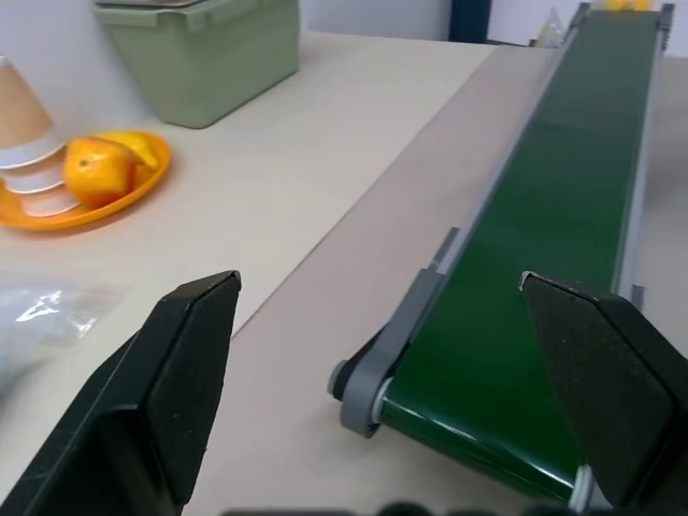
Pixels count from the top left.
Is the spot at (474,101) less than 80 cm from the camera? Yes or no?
yes
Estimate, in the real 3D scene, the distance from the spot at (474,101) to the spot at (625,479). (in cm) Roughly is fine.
roughly 57 cm
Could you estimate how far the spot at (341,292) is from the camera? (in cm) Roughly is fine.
roughly 33 cm
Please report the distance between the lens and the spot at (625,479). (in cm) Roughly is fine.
roughly 7 cm
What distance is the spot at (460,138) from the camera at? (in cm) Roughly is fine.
roughly 50 cm
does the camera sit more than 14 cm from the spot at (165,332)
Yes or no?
no
